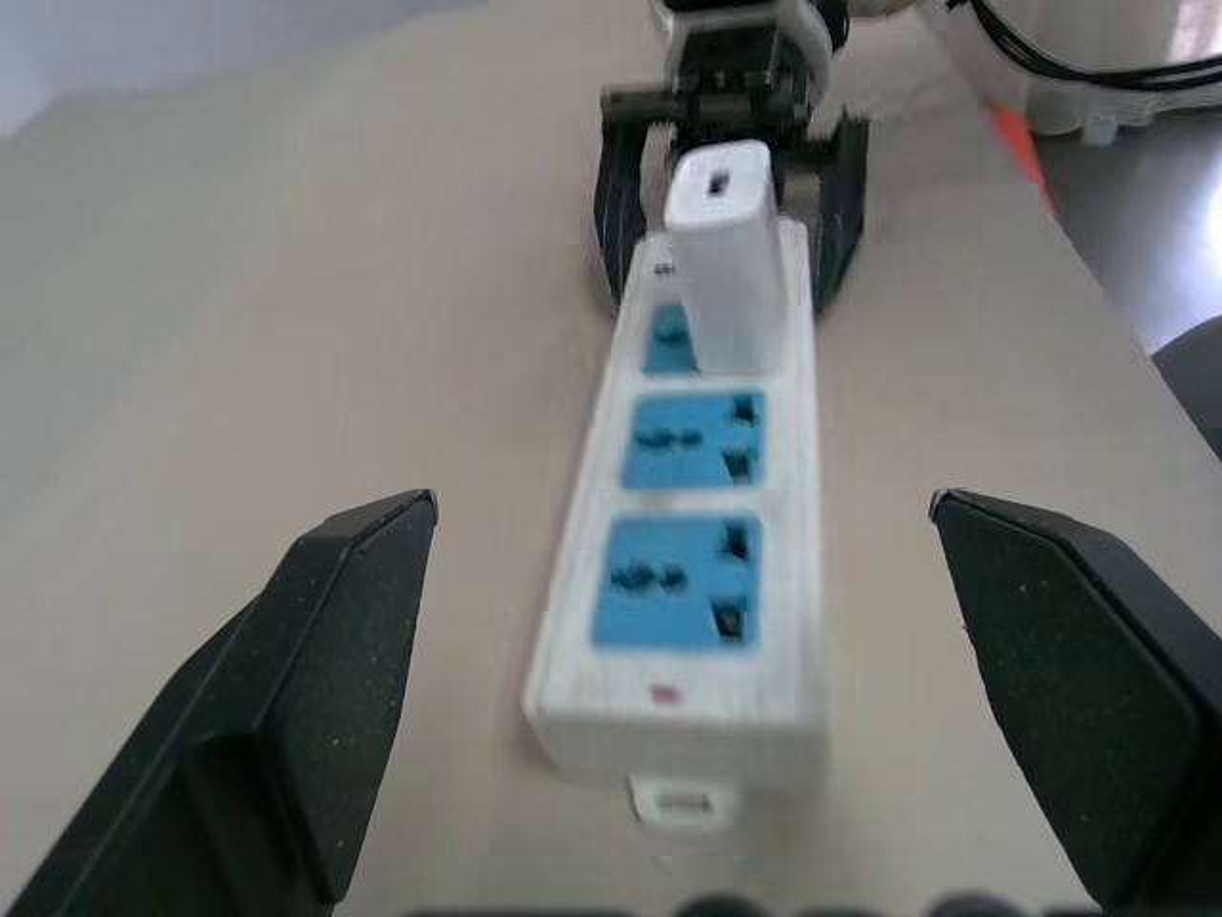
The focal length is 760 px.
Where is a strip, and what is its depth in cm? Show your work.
Position in the image: (695, 572)
Edges: (569, 505), (820, 505)
Size in the image = 820 - 569 = 251 px
Actual size ≈ 5.7 cm
Distance = focal length * actual size / size in the image = 760 * 5.7 / 251 = 17.3 cm
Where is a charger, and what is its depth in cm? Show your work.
Position in the image: (726, 277)
Edges: (712, 145), (741, 372)
Size in the image = sqrt((741 - 712)^2 + (372 - 145)^2) = 229 px
Actual size ≈ 5.7 cm
Distance = focal length * actual size / size in the image = 760 * 5.7 / 229 = 18.9 cm
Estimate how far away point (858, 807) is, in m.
0.152
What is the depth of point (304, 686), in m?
0.065
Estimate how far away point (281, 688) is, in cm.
6.2
